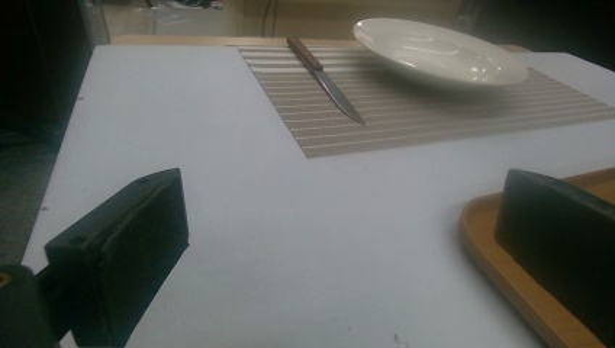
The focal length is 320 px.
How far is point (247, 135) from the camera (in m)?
0.243
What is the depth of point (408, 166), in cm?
24.3
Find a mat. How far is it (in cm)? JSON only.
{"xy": [435, 109], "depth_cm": 32.8}
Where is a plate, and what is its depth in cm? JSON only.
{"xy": [438, 50], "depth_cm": 44.6}
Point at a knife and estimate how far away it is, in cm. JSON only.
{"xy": [325, 79], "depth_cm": 34.3}
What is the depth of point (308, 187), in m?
0.208
